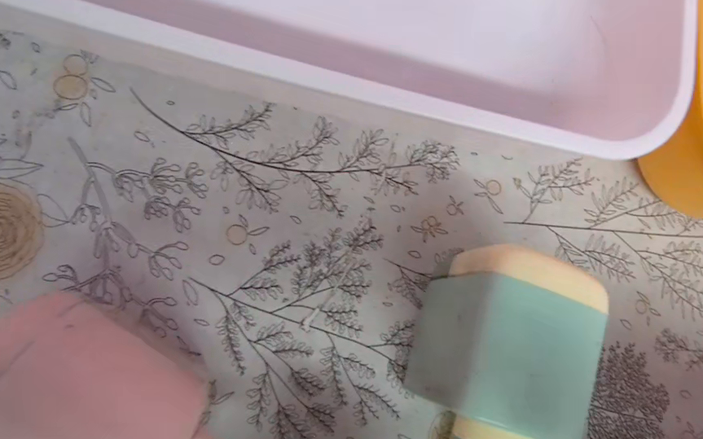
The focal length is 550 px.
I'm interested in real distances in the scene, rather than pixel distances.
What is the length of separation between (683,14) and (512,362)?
0.589 feet

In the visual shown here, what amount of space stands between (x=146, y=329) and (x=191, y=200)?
5.5 cm

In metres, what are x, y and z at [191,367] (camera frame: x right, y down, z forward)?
(-0.067, 0.059, 0.244)

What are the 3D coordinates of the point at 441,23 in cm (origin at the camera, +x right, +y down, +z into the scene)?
(5.0, -10.1, 29.1)

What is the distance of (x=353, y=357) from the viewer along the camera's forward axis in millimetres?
257

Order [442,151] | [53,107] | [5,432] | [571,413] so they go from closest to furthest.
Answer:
[5,432]
[571,413]
[53,107]
[442,151]

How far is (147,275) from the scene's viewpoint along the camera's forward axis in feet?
0.810

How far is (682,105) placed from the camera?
232 millimetres

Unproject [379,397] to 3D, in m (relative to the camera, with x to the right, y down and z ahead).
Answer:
(0.014, 0.077, 0.257)

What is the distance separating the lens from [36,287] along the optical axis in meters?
0.239

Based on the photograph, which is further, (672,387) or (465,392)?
(672,387)

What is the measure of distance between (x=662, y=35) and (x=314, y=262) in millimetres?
200

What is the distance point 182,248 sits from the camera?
0.251 metres

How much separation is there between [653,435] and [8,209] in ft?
1.063

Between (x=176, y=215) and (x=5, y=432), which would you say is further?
(x=176, y=215)

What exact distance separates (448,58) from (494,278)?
5.42 inches

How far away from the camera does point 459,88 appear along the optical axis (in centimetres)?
28.7

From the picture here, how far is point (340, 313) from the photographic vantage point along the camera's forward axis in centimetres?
25.9

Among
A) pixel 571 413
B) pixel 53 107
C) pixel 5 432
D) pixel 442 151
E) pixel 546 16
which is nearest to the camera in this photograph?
pixel 5 432

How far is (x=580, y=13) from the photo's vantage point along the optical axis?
1.018ft

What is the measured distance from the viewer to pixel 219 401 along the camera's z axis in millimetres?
244

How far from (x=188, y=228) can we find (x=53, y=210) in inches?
2.12

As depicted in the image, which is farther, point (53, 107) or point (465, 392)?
point (53, 107)
